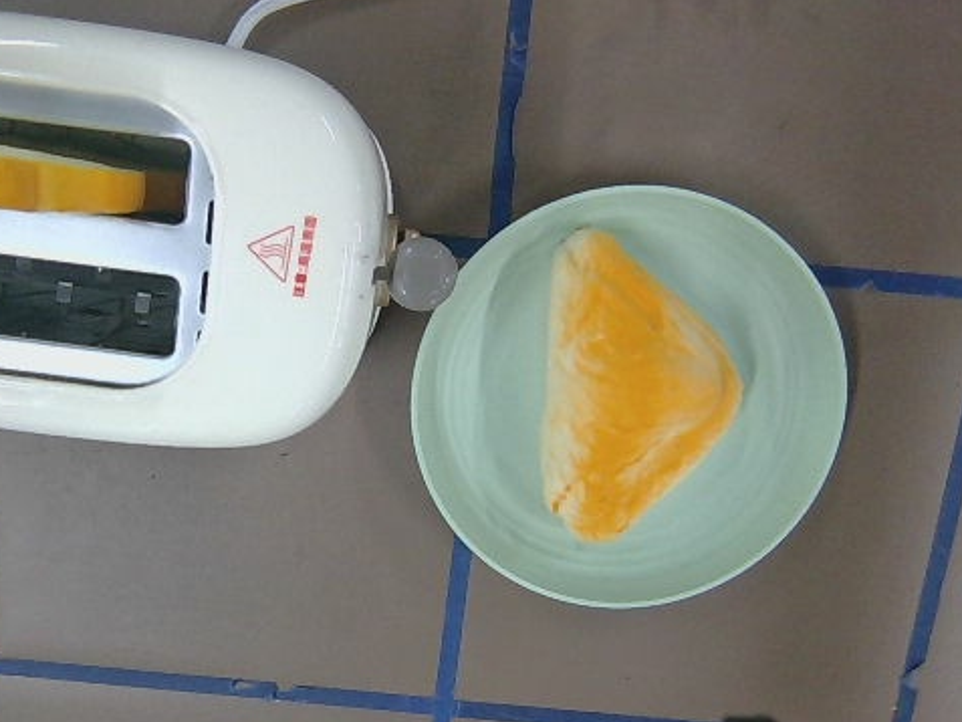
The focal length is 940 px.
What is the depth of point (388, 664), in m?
0.484
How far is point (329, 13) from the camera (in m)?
0.420
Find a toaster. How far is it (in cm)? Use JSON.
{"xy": [206, 321], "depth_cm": 29.3}
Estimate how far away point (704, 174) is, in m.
0.428
